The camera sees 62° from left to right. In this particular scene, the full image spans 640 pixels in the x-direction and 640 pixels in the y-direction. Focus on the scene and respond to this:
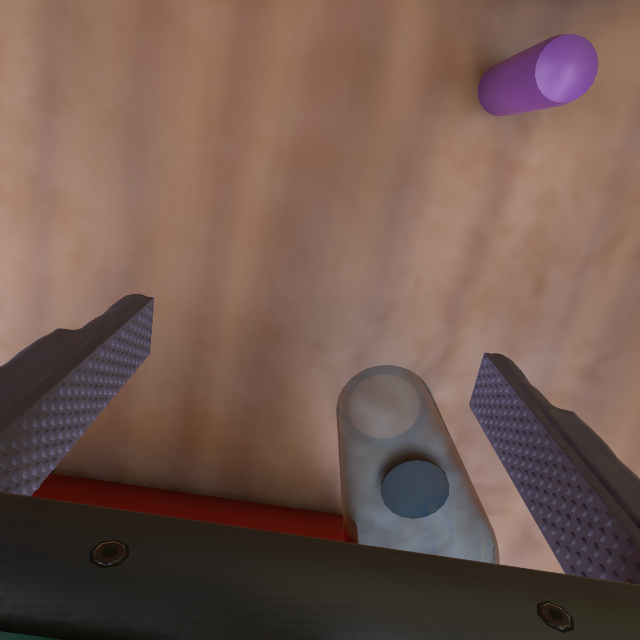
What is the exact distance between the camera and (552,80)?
0.20 metres

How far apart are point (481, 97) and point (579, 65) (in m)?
0.07

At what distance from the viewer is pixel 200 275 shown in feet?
0.99

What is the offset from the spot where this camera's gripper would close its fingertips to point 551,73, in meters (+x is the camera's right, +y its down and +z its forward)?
(0.089, -0.106, -0.008)

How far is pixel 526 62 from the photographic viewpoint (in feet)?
0.69

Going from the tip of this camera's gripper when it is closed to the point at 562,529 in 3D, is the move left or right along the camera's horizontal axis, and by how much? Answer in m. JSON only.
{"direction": "right", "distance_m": 0.062}

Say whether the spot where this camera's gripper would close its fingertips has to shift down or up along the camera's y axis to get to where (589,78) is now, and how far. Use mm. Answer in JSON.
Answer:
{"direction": "up", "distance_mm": 105}

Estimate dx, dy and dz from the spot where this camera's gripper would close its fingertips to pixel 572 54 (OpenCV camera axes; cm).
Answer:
(9.6, -11.2, -1.1)

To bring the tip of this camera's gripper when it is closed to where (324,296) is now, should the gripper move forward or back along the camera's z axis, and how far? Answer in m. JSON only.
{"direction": "forward", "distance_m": 0.099}

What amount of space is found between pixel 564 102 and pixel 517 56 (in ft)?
0.12

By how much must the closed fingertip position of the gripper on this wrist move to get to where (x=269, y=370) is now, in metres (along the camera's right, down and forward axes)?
(-0.029, 0.018, 0.113)

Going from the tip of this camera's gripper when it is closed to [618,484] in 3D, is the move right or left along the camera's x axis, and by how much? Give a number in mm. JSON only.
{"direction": "right", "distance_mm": 72}

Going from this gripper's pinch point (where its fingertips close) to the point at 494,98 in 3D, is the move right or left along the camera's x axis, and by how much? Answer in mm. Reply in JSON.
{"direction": "right", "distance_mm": 84}

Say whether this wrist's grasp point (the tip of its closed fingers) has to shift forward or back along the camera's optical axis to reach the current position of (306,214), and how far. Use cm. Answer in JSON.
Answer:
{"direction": "forward", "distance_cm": 8.4}

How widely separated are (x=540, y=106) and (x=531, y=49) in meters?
0.02

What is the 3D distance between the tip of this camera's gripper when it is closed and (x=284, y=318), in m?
0.10

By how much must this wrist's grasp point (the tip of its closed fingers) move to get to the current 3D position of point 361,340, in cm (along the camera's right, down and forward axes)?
(2.6, -0.1, 10.7)

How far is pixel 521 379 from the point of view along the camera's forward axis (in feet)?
0.60

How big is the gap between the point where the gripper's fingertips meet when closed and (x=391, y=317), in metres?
0.11

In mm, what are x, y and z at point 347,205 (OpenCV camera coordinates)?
(15, -63, 290)
